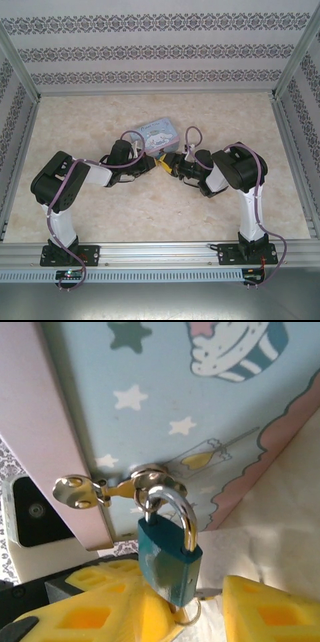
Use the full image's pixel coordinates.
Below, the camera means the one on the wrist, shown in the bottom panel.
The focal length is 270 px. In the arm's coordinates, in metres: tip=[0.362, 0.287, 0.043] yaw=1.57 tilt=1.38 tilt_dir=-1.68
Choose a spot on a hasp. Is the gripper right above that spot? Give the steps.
Hasp: pixel (78, 491)
Spot straight below the gripper: (270, 576)
Offset right in the image ≈ -0.002 m
Offset up in the image ≈ 0.037 m
Image right, in the arm's axes = (cos(yaw), sin(yaw)) = (cos(1.57), sin(1.57)) = (0.001, 1.000)
Image up, in the arm's axes = (-sin(yaw), cos(yaw)) = (-1.000, 0.001)
Move = offset right · image right + offset up · image up = -0.002 · (0.001, 1.000) + 0.037 · (-1.000, 0.001) = (-0.037, -0.002) m
New position = tip + move = (0.362, 0.287) + (-0.037, -0.002) = (0.325, 0.285) m
Distance to move = √((-0.037)² + (-0.002)²) = 0.037 m
Lined up (within 0.02 m)? 0.037 ≥ 0.02, so no
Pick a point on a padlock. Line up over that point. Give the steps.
Padlock: pixel (168, 562)
Spot straight below the gripper: (270, 576)
Offset right in the image ≈ 0.005 m, after correcting for the viewing angle (in raw pixels, the point is left of the landing spot)
Offset up in the image ≈ 0.014 m
Image right, in the arm's axes = (cos(yaw), sin(yaw)) = (cos(1.57), sin(1.57)) = (0.001, 1.000)
Image up, in the arm's axes = (-sin(yaw), cos(yaw)) = (-1.000, 0.001)
Move = offset right · image right + offset up · image up = 0.005 · (0.001, 1.000) + 0.014 · (-1.000, 0.001) = (-0.014, 0.005) m
New position = tip + move = (0.362, 0.287) + (-0.014, 0.005) = (0.348, 0.292) m
Distance to move = √((-0.014)² + 0.005²) = 0.015 m
Lined up before the move (within 0.02 m)? 0.015 < 0.02, so yes
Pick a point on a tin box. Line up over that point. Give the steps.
Tin box: pixel (237, 410)
Spot straight below the gripper: (270, 576)
Offset right in the image ≈ 0.014 m, after correcting for the viewing angle (in raw pixels, the point is left of the landing spot)
Offset up in the image ≈ 0.060 m
Image right, in the arm's axes = (cos(yaw), sin(yaw)) = (cos(1.57), sin(1.57)) = (0.001, 1.000)
Image up, in the arm's axes = (-sin(yaw), cos(yaw)) = (-1.000, 0.001)
Move = offset right · image right + offset up · image up = 0.014 · (0.001, 1.000) + 0.060 · (-1.000, 0.001) = (-0.060, 0.014) m
New position = tip + move = (0.362, 0.287) + (-0.060, 0.014) = (0.302, 0.301) m
Distance to move = √((-0.060)² + 0.014²) = 0.062 m
Lined up before the move (within 0.02 m)? 0.062 ≥ 0.02, so no
